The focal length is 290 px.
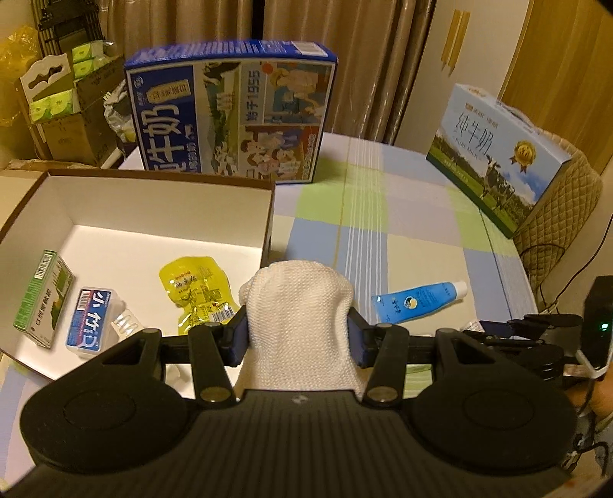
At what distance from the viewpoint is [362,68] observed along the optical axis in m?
1.219

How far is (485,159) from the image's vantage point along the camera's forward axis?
468mm

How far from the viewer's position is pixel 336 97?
4.625 ft

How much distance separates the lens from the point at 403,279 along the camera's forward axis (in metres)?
0.387

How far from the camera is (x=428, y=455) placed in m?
0.038

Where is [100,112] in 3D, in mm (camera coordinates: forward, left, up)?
(881, 824, 538)

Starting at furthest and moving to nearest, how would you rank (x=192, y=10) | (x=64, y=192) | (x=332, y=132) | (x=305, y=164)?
(x=332, y=132) → (x=192, y=10) → (x=305, y=164) → (x=64, y=192)

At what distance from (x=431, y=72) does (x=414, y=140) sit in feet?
1.077

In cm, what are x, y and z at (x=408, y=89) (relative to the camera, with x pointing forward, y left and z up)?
(121.0, -54.8, 76.6)

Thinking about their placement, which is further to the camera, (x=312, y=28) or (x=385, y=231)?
(x=312, y=28)

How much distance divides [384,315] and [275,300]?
24.9cm

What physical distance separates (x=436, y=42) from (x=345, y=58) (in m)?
0.502

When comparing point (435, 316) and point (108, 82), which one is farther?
point (108, 82)

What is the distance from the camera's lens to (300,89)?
0.349 meters

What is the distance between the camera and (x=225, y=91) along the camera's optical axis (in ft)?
1.074

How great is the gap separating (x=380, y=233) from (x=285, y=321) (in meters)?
0.341

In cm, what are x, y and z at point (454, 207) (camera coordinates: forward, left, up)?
(51.0, -31.1, 7.0)

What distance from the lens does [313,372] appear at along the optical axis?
0.114 meters

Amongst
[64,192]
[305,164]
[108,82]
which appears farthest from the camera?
[108,82]

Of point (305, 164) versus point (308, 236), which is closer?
point (308, 236)

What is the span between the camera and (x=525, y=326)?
0.247 metres

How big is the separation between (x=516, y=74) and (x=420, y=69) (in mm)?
797

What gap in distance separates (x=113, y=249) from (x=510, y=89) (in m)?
0.842
